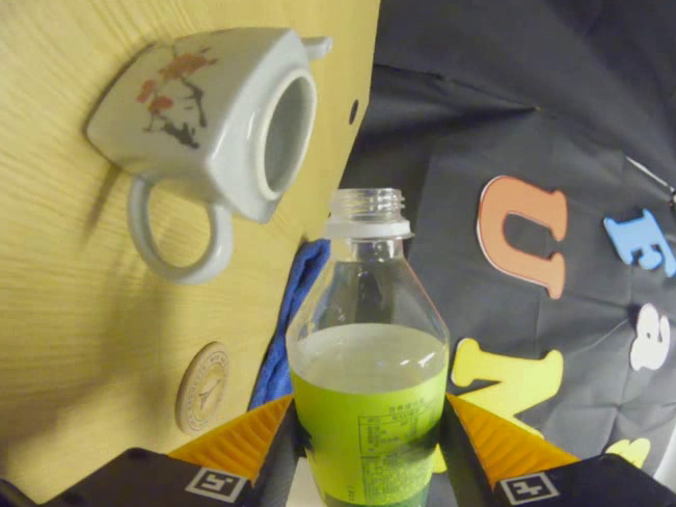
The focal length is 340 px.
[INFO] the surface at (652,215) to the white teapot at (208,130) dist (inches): 63.3
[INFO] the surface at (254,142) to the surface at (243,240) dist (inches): 8.7
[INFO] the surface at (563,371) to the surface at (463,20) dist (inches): 45.5
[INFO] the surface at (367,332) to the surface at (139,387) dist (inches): 5.9
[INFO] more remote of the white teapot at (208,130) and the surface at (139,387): surface at (139,387)
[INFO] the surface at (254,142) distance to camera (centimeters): 7.7
